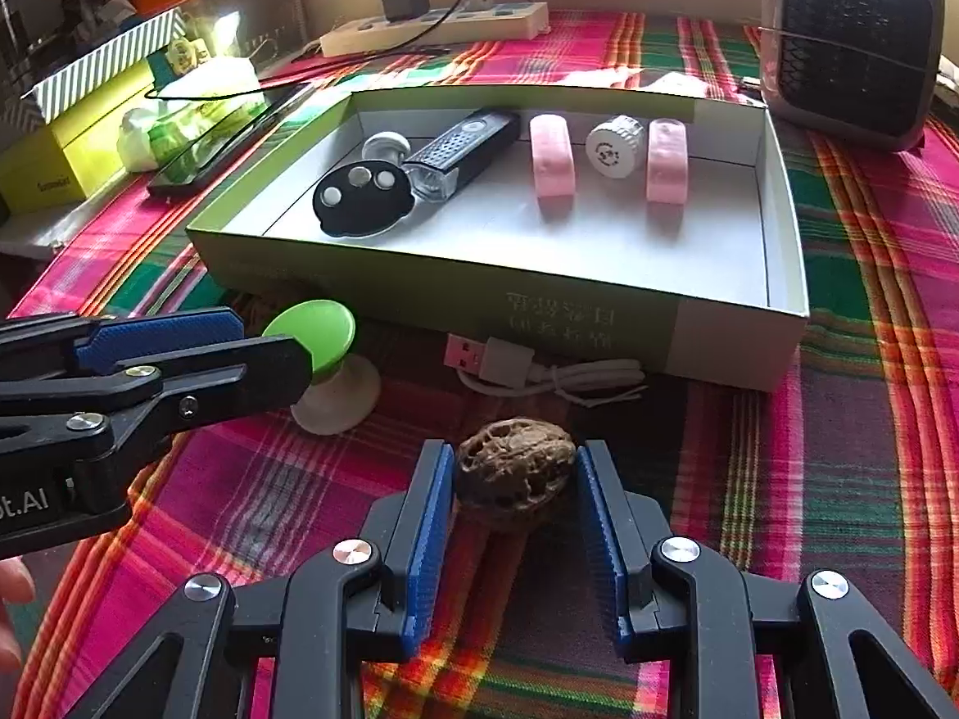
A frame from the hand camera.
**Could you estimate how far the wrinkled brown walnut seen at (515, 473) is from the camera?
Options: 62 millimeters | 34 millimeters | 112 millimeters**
112 millimeters

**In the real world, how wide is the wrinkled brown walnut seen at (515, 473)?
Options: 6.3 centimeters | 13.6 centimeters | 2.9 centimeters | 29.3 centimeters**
2.9 centimeters

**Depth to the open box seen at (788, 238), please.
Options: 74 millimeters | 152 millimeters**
152 millimeters

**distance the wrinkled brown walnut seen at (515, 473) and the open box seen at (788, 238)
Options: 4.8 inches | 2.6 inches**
4.8 inches

